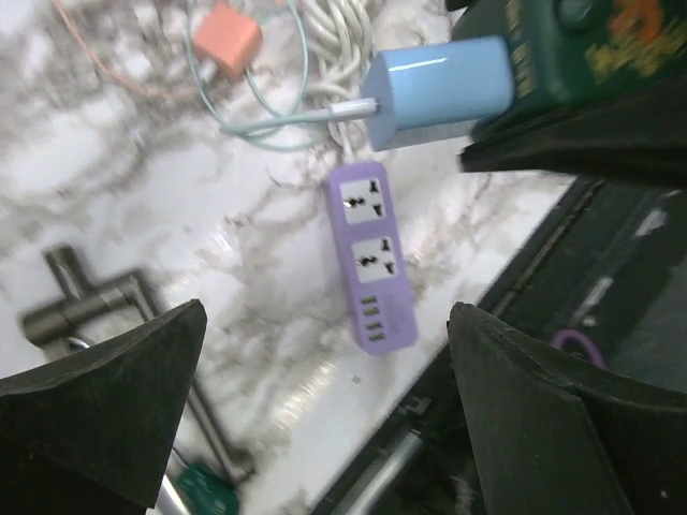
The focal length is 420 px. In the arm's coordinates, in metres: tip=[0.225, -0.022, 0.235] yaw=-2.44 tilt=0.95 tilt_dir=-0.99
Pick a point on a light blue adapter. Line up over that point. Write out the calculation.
Light blue adapter: pixel (435, 90)
Going straight down, the gripper lands at: (295, 301)
Error right in the picture ≈ 0.031 m
Error up in the picture ≈ 0.072 m
Picture right, in the arm's axes = (cos(yaw), sin(yaw)) = (cos(-2.44), sin(-2.44)) = (-0.764, -0.645)
Picture up, in the arm's axes = (-sin(yaw), cos(yaw)) = (0.645, -0.764)
Move = error right · picture right + error up · picture up = 0.031 · (-0.764, -0.645) + 0.072 · (0.645, -0.764) = (0.023, -0.075) m
Target = tip + move = (0.225, -0.022) + (0.023, -0.075) = (0.248, -0.097) m
Distance to move = √(0.023² + (-0.075)²) = 0.078 m
Lined up to begin with (within 0.02 m)? 0.078 ≥ 0.02, so no
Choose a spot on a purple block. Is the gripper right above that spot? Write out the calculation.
Purple block: pixel (361, 209)
Going straight down, the gripper lands at: (295, 301)
Error right in the picture ≈ 0.051 m
Error up in the picture ≈ 0.076 m
Picture right, in the arm's axes = (cos(yaw), sin(yaw)) = (cos(-2.44), sin(-2.44)) = (-0.764, -0.645)
Picture up, in the arm's axes = (-sin(yaw), cos(yaw)) = (0.645, -0.764)
Move = error right · picture right + error up · picture up = 0.051 · (-0.764, -0.645) + 0.076 · (0.645, -0.764) = (0.010, -0.091) m
Target = tip + move = (0.225, -0.022) + (0.010, -0.091) = (0.235, -0.113) m
Distance to move = √(0.010² + (-0.091)²) = 0.092 m
Lined up (within 0.02 m)? 0.092 ≥ 0.02, so no
